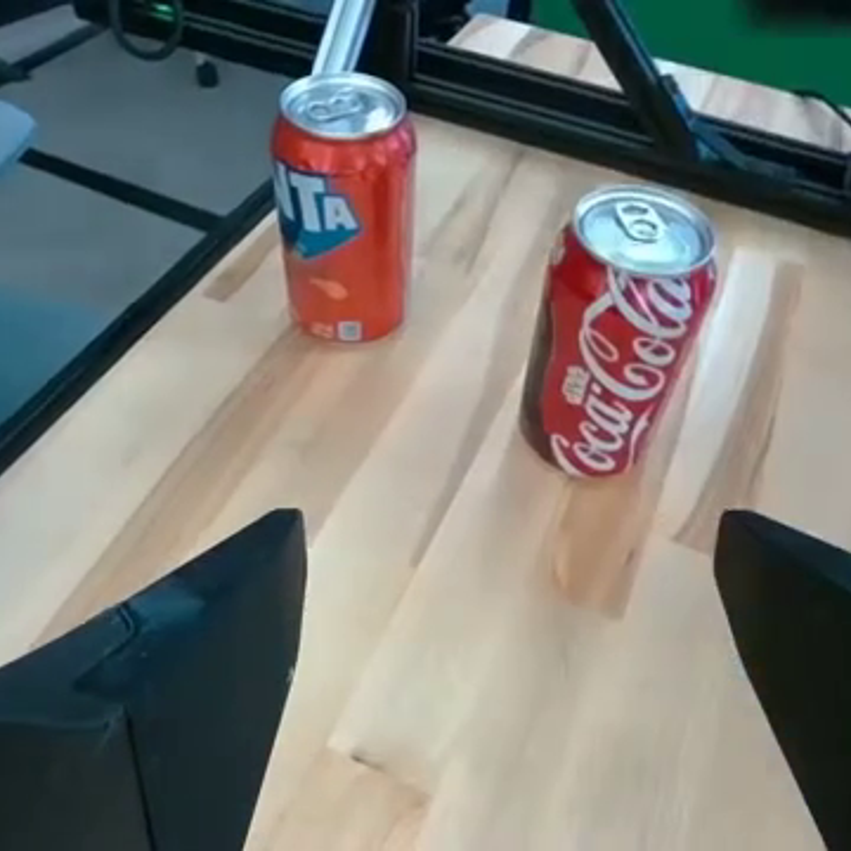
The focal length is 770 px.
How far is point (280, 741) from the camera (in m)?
0.279
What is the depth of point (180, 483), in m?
0.347
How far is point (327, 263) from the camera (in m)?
0.362
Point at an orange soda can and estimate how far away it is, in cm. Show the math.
Pixel: (339, 211)
Endpoints: (343, 74), (343, 339)
Size in pixels = 339 − 74 = 265 px
Actual size ≈ 12.5 cm
Distance from the camera = focal length × actual size ÷ size in pixels = 770 × 12.5 ÷ 265 = 36.3 cm
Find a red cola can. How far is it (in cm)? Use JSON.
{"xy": [618, 332], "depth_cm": 28.8}
